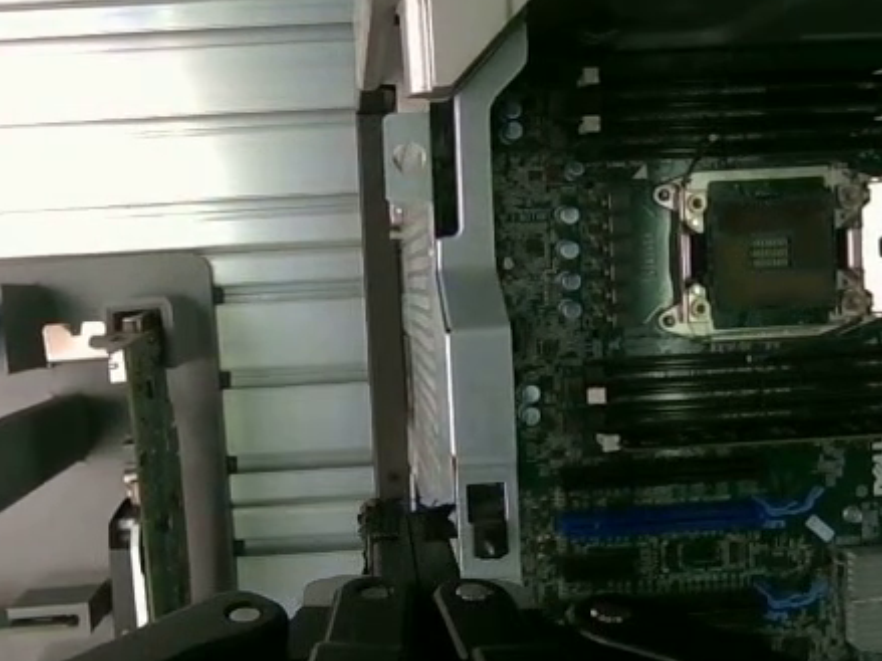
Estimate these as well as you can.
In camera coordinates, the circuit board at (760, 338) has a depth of 35 centimeters.
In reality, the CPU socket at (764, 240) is 8 centimeters wide.
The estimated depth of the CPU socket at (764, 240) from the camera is 35 centimeters.
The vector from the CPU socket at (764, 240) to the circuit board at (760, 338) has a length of 4 centimeters.
